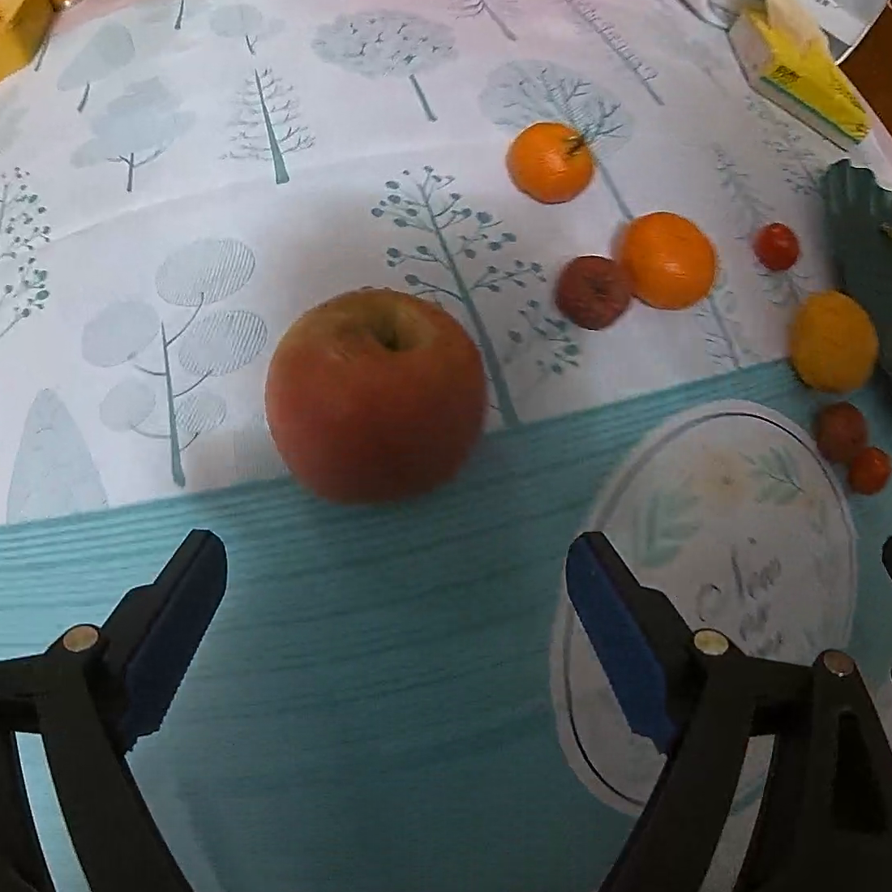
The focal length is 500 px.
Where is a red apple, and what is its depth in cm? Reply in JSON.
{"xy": [376, 395], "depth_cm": 12.9}
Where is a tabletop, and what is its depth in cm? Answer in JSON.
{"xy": [231, 100], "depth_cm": 22.6}
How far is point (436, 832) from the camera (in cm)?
14.3
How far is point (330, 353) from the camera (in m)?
0.132
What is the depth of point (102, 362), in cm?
18.4
